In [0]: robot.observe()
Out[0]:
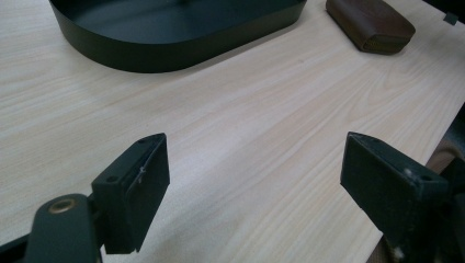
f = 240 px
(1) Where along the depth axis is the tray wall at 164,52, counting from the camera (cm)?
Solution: roughly 18.6 cm
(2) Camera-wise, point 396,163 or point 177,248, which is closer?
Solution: point 396,163
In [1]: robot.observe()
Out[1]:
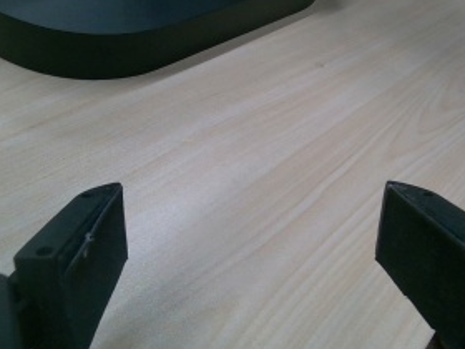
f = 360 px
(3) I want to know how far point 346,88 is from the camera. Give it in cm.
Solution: roughly 25.3 cm
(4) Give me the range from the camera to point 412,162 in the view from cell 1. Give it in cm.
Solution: roughly 23.0 cm
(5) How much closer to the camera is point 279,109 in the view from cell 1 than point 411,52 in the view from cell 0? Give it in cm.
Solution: 10.1 cm
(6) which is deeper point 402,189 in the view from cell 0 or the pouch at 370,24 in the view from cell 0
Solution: the pouch at 370,24 in the view from cell 0
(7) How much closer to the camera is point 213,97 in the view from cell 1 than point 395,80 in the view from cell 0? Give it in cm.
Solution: 6.3 cm
